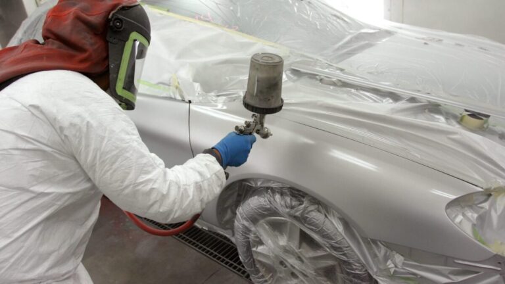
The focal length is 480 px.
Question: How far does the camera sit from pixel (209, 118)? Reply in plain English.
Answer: Pixel (209, 118) is at a depth of 169.8 centimeters.

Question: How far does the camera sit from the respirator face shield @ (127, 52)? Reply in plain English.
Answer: The respirator face shield @ (127, 52) is at a depth of 131.7 centimeters.

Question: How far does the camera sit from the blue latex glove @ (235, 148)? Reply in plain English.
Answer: The blue latex glove @ (235, 148) is at a depth of 142.9 centimeters.

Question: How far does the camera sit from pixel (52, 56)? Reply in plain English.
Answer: Pixel (52, 56) is at a depth of 123.9 centimeters.

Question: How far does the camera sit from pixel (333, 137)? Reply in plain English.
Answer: Pixel (333, 137) is at a depth of 148.5 centimeters.

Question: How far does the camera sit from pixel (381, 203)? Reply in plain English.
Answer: Pixel (381, 203) is at a depth of 136.9 centimeters.

